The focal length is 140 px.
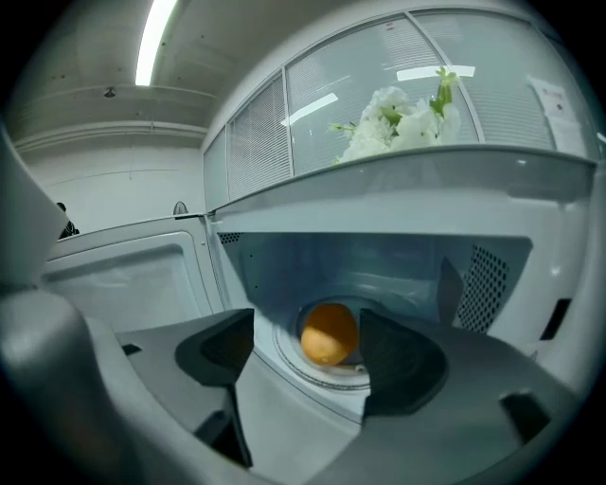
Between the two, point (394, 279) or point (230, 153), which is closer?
point (394, 279)

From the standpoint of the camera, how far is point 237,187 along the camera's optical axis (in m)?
1.477

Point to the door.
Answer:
[132,276]

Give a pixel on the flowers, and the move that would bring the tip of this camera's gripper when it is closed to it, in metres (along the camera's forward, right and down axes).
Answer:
(399,124), offset (-0.014, 0.093, -0.158)

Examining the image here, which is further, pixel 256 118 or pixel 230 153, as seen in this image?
pixel 230 153

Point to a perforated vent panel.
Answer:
[488,276]

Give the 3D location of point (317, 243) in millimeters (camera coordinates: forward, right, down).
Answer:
(392, 40, 8)

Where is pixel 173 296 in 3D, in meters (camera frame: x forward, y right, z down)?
(0.162, -0.192, 0.083)

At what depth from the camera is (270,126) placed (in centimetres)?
101.5

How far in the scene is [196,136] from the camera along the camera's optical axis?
75.39 inches

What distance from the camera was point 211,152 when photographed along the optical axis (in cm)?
185.8

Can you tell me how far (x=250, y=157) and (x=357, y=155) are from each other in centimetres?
145.7

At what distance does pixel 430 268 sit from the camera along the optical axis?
246 millimetres

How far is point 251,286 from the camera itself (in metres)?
0.244

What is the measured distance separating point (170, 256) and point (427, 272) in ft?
1.539

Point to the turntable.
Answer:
[326,379]

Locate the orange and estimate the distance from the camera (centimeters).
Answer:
[329,334], 13.9 centimeters

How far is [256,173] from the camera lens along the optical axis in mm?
1222

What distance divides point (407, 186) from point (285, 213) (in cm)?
6.9

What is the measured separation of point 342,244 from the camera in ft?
1.206

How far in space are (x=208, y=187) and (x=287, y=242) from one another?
251.6 centimetres

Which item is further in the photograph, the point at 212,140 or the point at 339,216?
the point at 212,140
